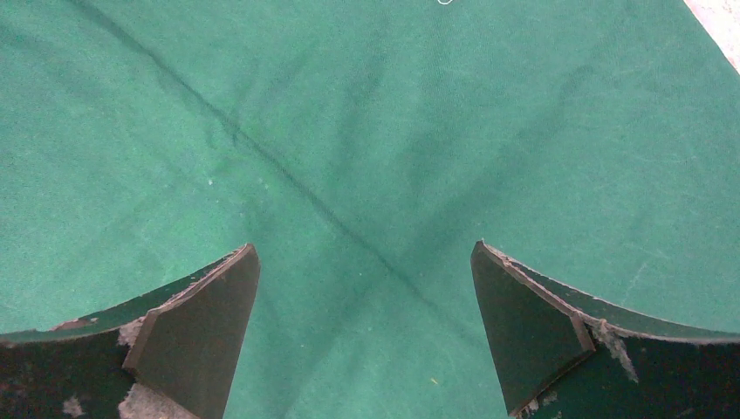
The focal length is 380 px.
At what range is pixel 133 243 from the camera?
0.693ft

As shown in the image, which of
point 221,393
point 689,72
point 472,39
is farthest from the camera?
point 689,72

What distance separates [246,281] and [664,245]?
31.5cm

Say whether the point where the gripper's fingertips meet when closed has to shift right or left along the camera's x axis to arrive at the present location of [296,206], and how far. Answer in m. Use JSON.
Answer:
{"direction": "left", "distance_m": 0.042}

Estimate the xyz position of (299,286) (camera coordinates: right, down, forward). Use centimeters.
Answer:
(-4.2, 4.7, 23.2)

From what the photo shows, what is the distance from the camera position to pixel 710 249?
0.299m

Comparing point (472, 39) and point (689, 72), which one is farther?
point (689, 72)

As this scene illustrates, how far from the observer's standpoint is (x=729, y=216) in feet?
0.992

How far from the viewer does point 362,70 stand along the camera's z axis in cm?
23.4

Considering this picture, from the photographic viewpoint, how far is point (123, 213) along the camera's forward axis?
0.210m

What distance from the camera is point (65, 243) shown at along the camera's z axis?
204mm

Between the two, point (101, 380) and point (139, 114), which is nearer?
point (101, 380)

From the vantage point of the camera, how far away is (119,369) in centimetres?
6.7

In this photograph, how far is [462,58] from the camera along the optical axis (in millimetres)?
247

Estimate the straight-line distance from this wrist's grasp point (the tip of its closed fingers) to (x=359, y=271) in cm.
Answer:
9.3

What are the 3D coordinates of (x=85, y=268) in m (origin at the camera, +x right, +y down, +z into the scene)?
(-0.157, 0.032, 0.207)

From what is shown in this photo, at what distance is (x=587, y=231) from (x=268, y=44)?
0.252 meters

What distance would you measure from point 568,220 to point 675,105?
0.127m

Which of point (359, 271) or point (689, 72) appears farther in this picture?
point (689, 72)

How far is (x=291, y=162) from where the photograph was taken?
8.96 inches

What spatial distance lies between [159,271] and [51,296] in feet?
0.184

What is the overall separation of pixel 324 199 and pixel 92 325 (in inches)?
6.48

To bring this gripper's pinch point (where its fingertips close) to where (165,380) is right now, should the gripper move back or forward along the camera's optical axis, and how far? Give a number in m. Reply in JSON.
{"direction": "back", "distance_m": 0.068}

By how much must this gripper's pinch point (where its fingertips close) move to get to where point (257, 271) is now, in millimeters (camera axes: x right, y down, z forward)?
(-42, 7, 1)

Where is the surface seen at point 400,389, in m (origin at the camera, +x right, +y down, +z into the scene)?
(0.021, 0.119, 0.249)

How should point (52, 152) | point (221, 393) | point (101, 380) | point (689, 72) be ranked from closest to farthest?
point (101, 380) → point (221, 393) → point (52, 152) → point (689, 72)

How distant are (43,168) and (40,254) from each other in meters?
0.047
